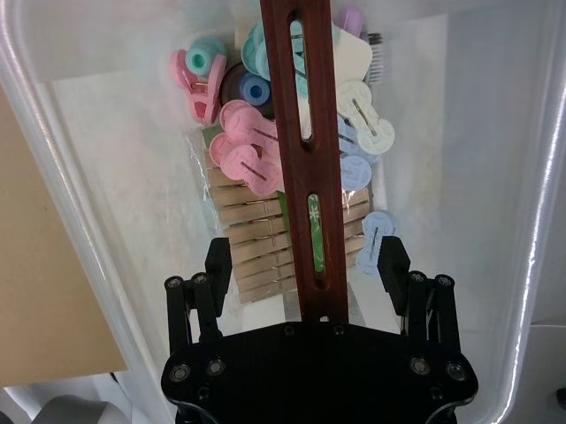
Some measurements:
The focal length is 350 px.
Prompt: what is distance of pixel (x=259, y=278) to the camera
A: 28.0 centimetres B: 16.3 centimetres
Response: A

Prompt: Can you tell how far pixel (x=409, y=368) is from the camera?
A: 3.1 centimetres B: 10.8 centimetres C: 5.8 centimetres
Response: B

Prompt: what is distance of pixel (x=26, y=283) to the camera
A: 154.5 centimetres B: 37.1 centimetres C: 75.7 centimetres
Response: B

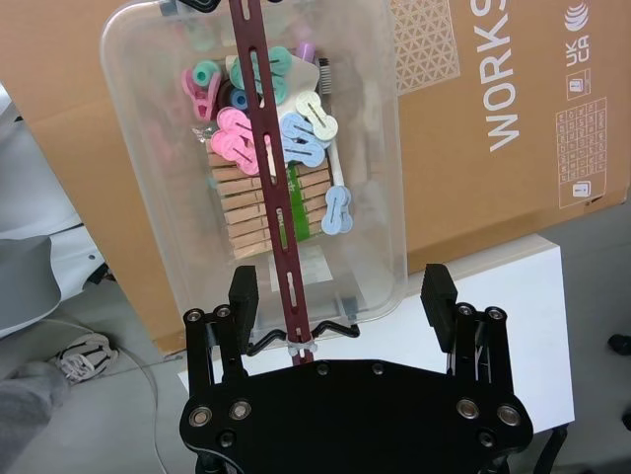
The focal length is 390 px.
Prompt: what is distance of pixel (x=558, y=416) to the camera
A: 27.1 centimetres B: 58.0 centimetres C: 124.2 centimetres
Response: B

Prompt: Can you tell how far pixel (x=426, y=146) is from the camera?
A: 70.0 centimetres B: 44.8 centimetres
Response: B

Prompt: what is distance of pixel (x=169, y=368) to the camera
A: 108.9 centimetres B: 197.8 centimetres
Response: A

